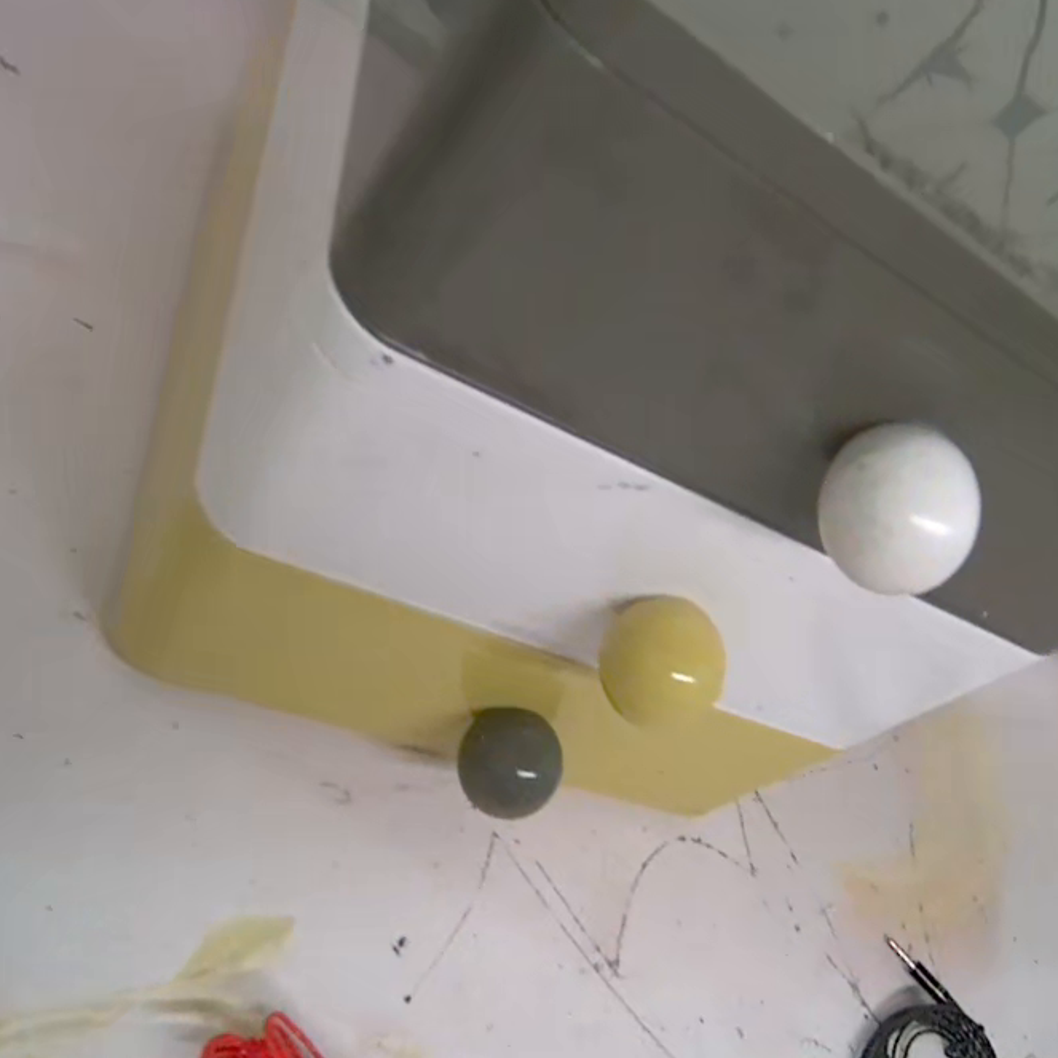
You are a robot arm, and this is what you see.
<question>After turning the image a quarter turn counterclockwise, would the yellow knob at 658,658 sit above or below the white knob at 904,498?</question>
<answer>below</answer>
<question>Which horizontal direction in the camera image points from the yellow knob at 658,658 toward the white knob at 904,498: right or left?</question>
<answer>right</answer>
